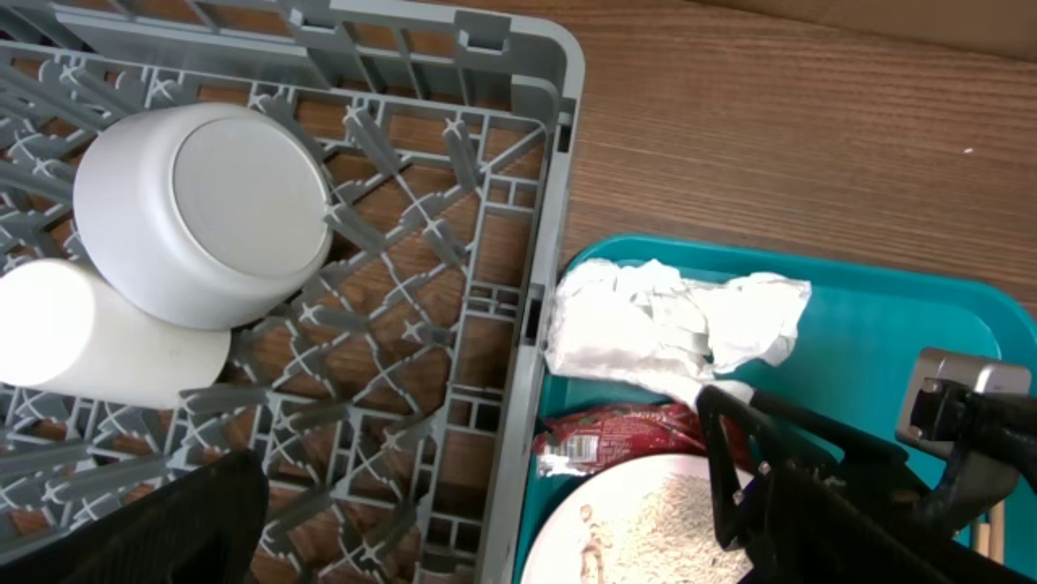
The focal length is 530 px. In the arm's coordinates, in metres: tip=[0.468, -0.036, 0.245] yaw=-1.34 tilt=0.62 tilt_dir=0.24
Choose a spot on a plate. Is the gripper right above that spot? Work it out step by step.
Plate: at (603, 503)
Going straight down, the gripper lands at: (519, 418)
Gap right in the picture ≈ 0.051 m
Gap up in the picture ≈ -0.056 m
Picture right, in the arm's axes = (cos(yaw), sin(yaw)) = (cos(-1.34), sin(-1.34)) = (0.229, -0.973)
Picture up, in the arm's axes = (-sin(yaw), cos(yaw)) = (0.973, 0.229)
Move = gap right × picture right + gap up × picture up = 0.051 × (0.229, -0.973) + (-0.056) × (0.973, 0.229) = (-0.043, -0.062) m
New position = tip + move = (0.468, -0.036) + (-0.043, -0.062) = (0.425, -0.098) m
Distance to move = √((-0.043)² + (-0.062)²) = 0.075 m
Lined up (within 0.02 m)? 0.075 ≥ 0.02, so no
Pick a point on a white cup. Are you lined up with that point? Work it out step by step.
White cup: at (91, 349)
Going straight down, the gripper lands at: (519, 418)
Gap right in the picture ≈ -0.193 m
Gap up in the picture ≈ 0.029 m
Picture right, in the arm's axes = (cos(yaw), sin(yaw)) = (cos(-1.34), sin(-1.34)) = (0.229, -0.973)
Picture up, in the arm's axes = (-sin(yaw), cos(yaw)) = (0.973, 0.229)
Move = gap right × picture right + gap up × picture up = -0.193 × (0.229, -0.973) + 0.029 × (0.973, 0.229) = (-0.016, 0.194) m
New position = tip + move = (0.468, -0.036) + (-0.016, 0.194) = (0.452, 0.158) m
Distance to move = √((-0.016)² + 0.194²) = 0.195 m
Lined up (within 0.02 m)? 0.195 ≥ 0.02, so no
